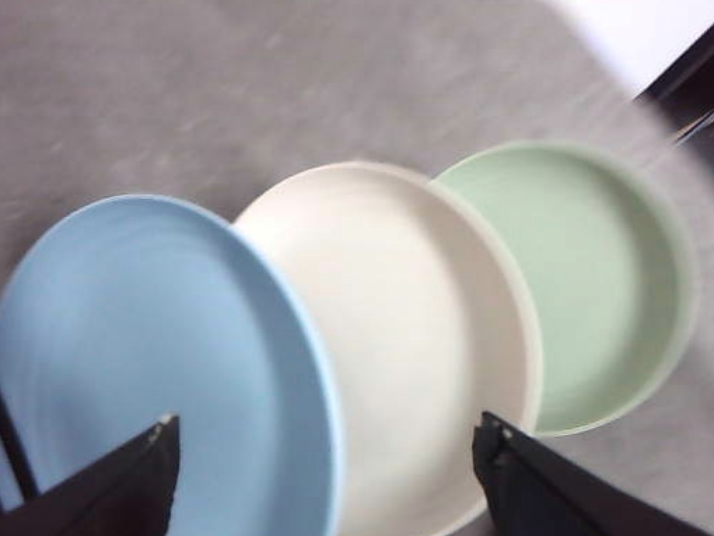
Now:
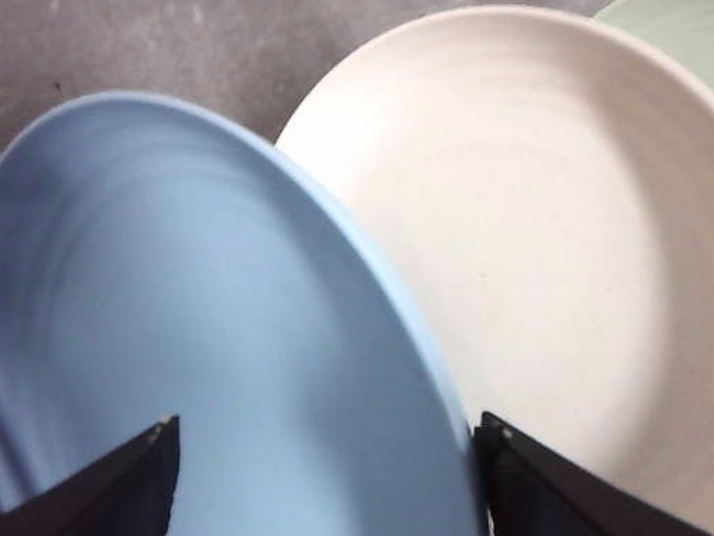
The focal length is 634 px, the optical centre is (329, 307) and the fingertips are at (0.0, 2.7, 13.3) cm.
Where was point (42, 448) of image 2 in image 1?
[41, 448]
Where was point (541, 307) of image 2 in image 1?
[395, 348]
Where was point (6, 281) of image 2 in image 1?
[34, 320]
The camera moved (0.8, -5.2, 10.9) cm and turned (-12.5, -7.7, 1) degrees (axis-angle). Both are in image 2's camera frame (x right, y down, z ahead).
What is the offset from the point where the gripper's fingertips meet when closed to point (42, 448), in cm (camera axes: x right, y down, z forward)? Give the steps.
Same point in image 1: (41, 448)
Lens distortion: small
Corrected for the turn = (41, 448) rotated by (12.5, 7.7, -1) degrees = (145, 308)
Parallax in y = 308 - 448 = -140 px
Pixels from centre = 308 - 307 = 1 px
Depth = (focal length * move down - pixels from centre * move ahead) / parallax = (634 * (-5.2) - 1 * 10.9) / (-140) = (-3296.8 - 10.9) / (-140) = -3307.7 / (-140) = 23.6 cm
Right of the camera = (x - centre x) * depth / focal length = (42 - 329) * 23.6 / 634 = -10.7 cm
Down from the camera = (y - centre y) * depth / focal length = (448 - 307) * 23.6 / 634 = 5.2 cm
Offset = (right, down, depth) - fingertips = (-10.7, 5.2, 23.6) - (0.0, 2.7, 13.3) = (-10.7, 2.5, 10.3) cm
Would the fingertips close on that exact spot? no
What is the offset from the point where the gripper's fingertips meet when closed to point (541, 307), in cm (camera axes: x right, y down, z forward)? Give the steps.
Same point in image 1: (395, 348)
Lens distortion: small
Corrected for the turn = (395, 348) rotated by (12.5, 7.7, -1) degrees = (484, 206)
Parallax in y = 206 - 307 = -101 px
Pixels from centre = 206 - 307 = -101 px
Depth = (focal length * move down - pixels from centre * move ahead) / parallax = (634 * (-5.2) - (-101) * 10.9) / (-101) = (-3296.8 - (-1100.9)) / (-101) = -2195.9 / (-101) = 21.7 cm
Right of the camera = (x - centre x) * depth / focal length = (541 - 329) * 21.7 / 634 = 7.3 cm
Down from the camera = (y - centre y) * depth / focal length = (307 - 307) * 21.7 / 634 = 0.0 cm
Offset = (right, down, depth) - fingertips = (7.3, 0.0, 21.7) - (0.0, 2.7, 13.3) = (7.3, -2.7, 8.4) cm
Would the fingertips close on that exact spot? no
